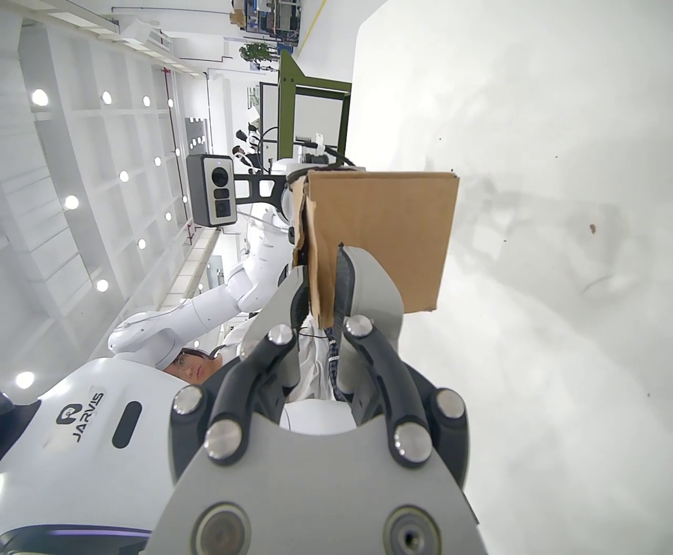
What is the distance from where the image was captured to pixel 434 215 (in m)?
0.14

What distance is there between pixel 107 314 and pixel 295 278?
4.98m

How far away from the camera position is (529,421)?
0.21 meters

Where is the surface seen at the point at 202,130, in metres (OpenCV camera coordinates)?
(-2.561, -2.344, 4.572)

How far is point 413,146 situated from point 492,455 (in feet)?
1.30

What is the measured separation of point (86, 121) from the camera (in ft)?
9.58

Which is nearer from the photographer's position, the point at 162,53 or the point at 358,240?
the point at 358,240

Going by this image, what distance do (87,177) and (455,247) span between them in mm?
4502

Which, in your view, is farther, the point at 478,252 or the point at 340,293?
the point at 478,252

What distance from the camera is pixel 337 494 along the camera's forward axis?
0.151ft

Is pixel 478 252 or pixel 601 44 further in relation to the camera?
pixel 478 252

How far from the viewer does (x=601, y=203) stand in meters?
0.16

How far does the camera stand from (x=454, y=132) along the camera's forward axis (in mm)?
286

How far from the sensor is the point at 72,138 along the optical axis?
277.4cm

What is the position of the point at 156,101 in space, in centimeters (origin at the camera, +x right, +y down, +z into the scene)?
(-311.1, -260.2, 403.8)

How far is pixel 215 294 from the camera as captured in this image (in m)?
0.54

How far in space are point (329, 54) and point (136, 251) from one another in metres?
4.06
